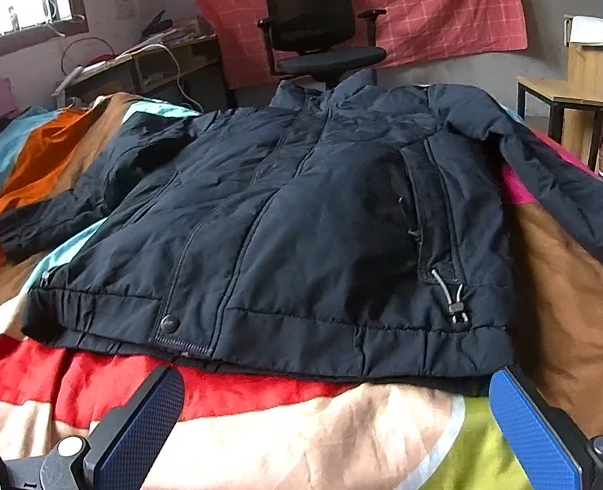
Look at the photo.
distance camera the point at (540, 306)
28.6 centimetres.
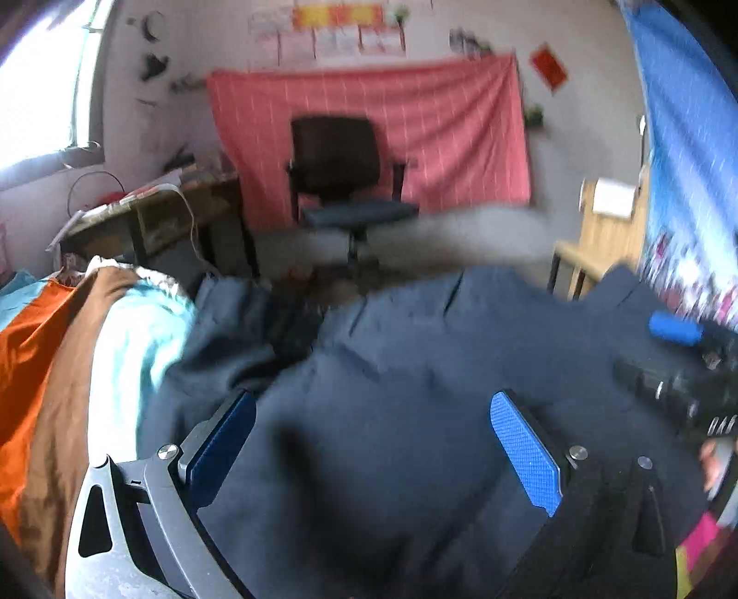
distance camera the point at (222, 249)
164.8 centimetres.
